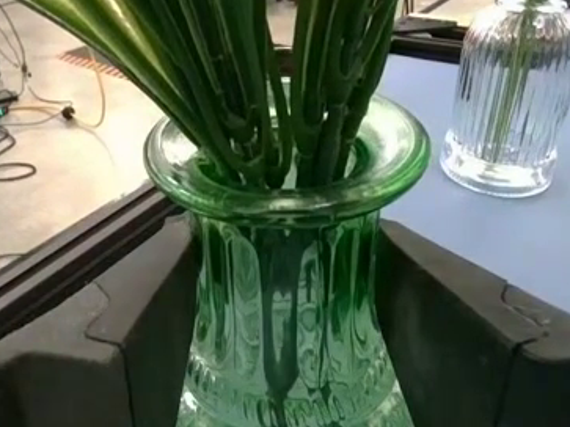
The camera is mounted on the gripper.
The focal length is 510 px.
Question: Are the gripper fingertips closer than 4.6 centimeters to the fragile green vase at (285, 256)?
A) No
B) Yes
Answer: B) Yes

